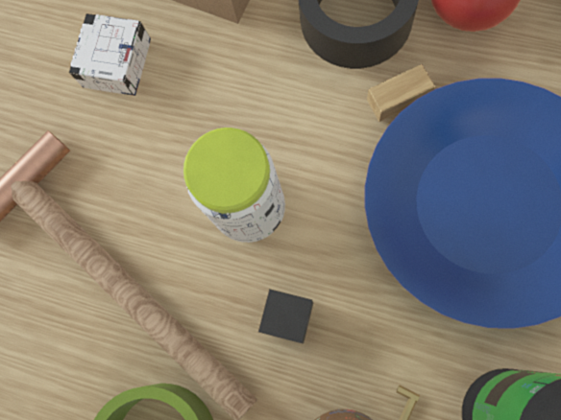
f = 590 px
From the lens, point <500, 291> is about 49.3 cm away.
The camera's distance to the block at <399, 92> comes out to 52.4 cm.
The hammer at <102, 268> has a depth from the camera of 51.0 cm.
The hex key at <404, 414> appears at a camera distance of 48.0 cm.
